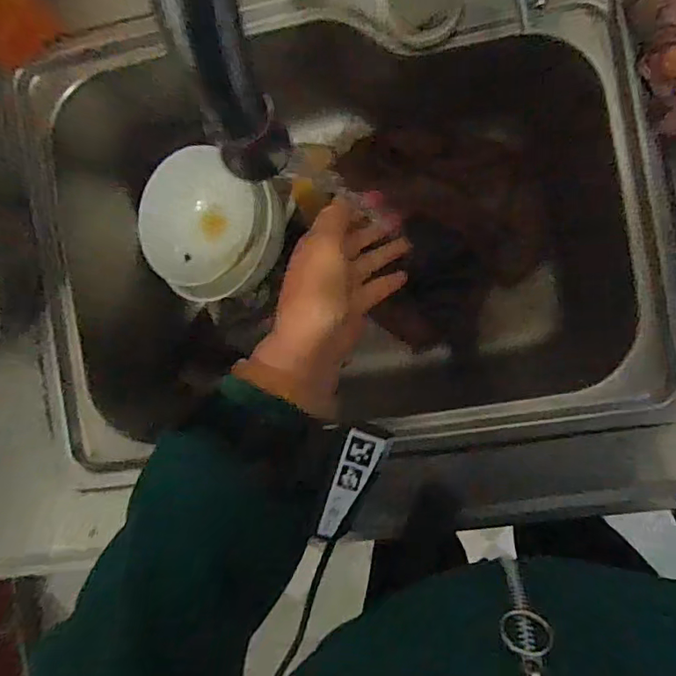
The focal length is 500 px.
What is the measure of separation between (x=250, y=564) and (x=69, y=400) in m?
0.316

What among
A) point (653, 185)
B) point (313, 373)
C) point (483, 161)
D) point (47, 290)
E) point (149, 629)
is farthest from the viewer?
point (483, 161)

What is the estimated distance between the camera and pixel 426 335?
2.099 ft

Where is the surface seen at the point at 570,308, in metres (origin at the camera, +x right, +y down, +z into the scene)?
(0.271, -0.035, 0.567)

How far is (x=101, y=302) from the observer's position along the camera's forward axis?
0.577 m

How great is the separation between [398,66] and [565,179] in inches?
9.22

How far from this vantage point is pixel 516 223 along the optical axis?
0.585 meters

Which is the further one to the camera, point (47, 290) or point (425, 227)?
point (425, 227)

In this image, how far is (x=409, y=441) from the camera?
0.429 meters

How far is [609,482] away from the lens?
426mm

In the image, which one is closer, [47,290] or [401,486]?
[401,486]

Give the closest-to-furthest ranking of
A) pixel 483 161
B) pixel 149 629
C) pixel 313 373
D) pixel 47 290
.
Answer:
pixel 149 629 → pixel 313 373 → pixel 47 290 → pixel 483 161

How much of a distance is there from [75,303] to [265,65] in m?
0.327

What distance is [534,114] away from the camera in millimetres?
538

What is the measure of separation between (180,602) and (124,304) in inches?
16.06

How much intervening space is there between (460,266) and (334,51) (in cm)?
29.4

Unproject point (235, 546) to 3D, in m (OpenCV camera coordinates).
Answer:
(-0.060, 0.122, 0.314)

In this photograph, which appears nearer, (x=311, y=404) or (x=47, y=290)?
(x=311, y=404)

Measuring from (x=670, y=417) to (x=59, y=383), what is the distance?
0.572 m

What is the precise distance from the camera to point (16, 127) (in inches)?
20.25

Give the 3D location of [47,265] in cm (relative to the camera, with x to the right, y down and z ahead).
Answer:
(-28.9, -7.4, 51.9)

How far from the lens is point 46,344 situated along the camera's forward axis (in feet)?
1.729

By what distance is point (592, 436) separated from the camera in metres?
0.430
